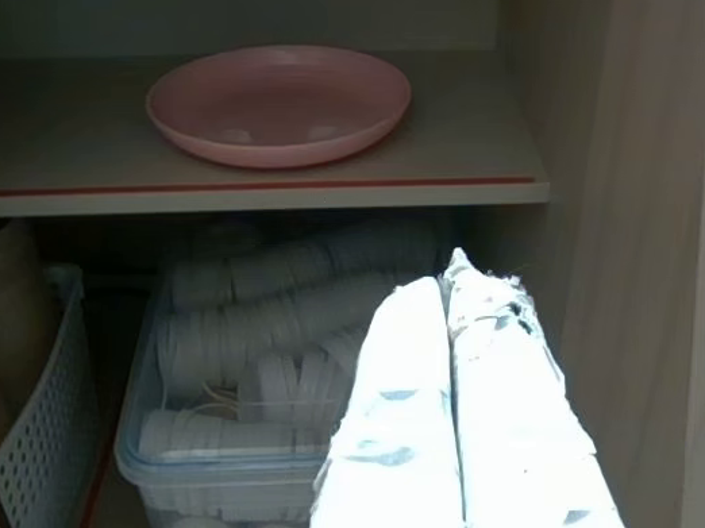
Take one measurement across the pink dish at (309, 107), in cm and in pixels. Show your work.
Physical span: about 19.5 cm
Edges: (146, 107), (407, 107)
Span in the image = 407 - 146 = 261 px
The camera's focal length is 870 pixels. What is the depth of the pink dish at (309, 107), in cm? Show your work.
Distance from the camera = focal length * physical span / span in the image = 870 * 19.5 / 261 = 65.0 cm
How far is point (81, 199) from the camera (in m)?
0.603
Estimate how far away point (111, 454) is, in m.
0.987
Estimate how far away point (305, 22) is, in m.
0.789
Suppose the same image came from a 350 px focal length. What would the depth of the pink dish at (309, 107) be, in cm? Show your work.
Distance from the camera = focal length * physical span / span in the image = 350 * 19.5 / 261 = 26.1 cm
